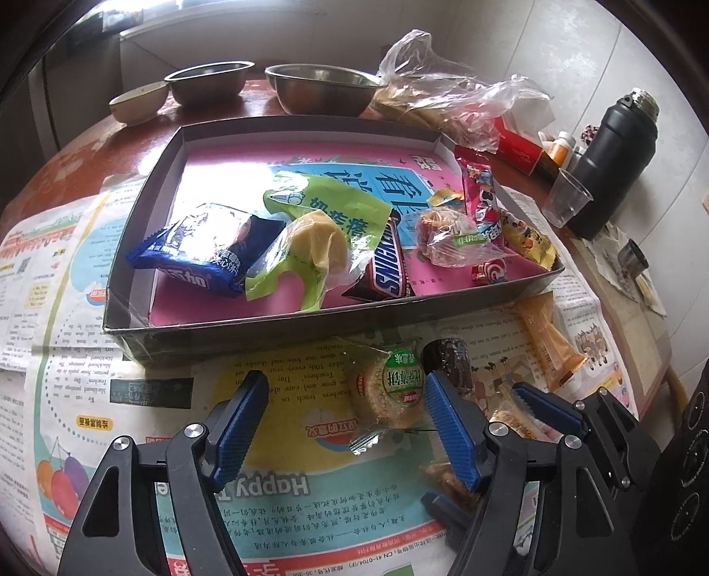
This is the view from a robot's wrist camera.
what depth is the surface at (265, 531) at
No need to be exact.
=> Roughly 3 inches
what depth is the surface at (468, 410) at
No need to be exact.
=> Roughly 3 inches
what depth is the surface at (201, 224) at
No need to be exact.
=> Roughly 5 inches
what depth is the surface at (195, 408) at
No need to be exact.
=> Roughly 4 inches
